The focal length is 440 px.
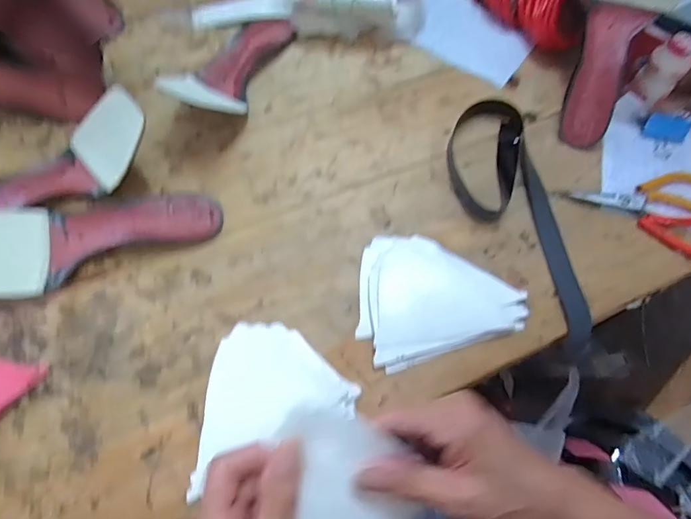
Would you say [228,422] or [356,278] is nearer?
[228,422]

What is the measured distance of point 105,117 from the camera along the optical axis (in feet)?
1.539

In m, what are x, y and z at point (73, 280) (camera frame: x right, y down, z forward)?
(-0.262, 0.020, 0.436)

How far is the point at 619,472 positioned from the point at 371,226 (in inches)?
17.20

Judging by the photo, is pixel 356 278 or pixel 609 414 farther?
pixel 609 414

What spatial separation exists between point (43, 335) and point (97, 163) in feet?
0.592

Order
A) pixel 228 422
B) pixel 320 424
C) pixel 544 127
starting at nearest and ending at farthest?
pixel 320 424 → pixel 228 422 → pixel 544 127

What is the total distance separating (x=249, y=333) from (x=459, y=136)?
33.4 cm

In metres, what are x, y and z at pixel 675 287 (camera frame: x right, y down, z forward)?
(0.707, 0.060, 0.902)

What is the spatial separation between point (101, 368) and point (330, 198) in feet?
0.892

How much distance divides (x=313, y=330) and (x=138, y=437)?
0.169 metres

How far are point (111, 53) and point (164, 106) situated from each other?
127 millimetres

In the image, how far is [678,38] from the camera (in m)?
0.498

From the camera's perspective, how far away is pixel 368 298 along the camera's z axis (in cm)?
42.3

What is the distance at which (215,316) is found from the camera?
0.422 metres

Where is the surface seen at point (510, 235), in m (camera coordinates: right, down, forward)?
(0.179, -0.025, 0.465)

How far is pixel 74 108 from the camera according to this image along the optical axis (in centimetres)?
52.4

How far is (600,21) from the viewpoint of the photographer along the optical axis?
0.508 m

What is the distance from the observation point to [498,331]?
0.405 metres

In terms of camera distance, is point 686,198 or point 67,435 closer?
point 67,435

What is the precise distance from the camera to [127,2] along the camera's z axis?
62.1 centimetres

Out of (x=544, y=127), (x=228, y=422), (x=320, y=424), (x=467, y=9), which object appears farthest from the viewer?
(x=467, y=9)

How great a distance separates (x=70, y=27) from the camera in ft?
1.746
